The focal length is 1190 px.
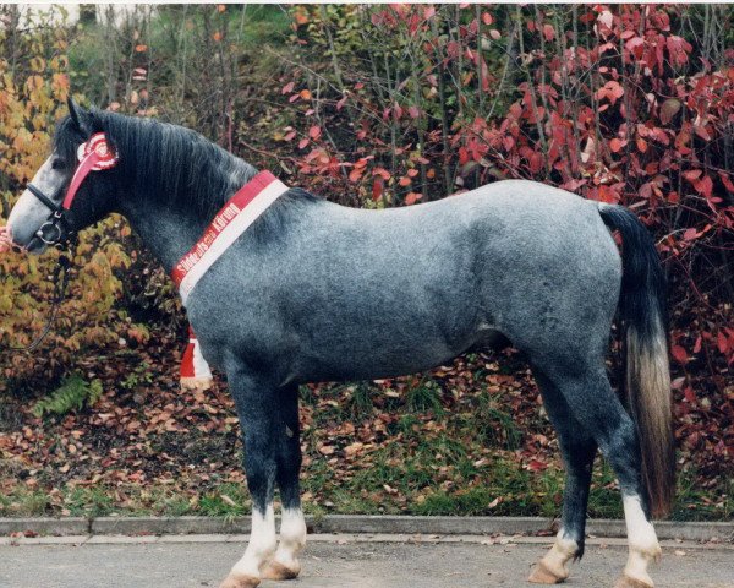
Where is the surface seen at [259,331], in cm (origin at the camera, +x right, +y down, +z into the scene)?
(-51, 18, 565)

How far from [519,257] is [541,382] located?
79 centimetres

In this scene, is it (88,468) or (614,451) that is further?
(88,468)

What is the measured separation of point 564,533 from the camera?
5867 mm

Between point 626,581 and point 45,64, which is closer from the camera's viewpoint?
point 626,581

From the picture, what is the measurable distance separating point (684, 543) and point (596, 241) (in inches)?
84.9

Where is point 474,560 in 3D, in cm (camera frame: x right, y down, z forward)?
(57, 142, 635)

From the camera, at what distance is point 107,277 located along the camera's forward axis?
8.62 m

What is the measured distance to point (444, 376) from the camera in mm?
9031

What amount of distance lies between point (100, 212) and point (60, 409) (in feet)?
10.4

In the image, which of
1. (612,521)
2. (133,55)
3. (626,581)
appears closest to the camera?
(626,581)

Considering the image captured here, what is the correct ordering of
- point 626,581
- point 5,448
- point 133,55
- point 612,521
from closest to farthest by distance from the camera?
point 626,581 → point 612,521 → point 5,448 → point 133,55

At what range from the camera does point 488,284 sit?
18.2 ft

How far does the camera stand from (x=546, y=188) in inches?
225

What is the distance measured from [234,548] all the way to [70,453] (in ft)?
6.98

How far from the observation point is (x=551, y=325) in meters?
5.47

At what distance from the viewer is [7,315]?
8.45 m

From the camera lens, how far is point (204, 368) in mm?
6023

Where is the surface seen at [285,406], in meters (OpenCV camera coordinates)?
(-0.41, 0.57, 6.05)

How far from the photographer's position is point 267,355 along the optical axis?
5.68 metres

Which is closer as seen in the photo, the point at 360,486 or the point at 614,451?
the point at 614,451

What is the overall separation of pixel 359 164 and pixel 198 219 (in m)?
2.00

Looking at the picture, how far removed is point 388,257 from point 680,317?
11.5 feet
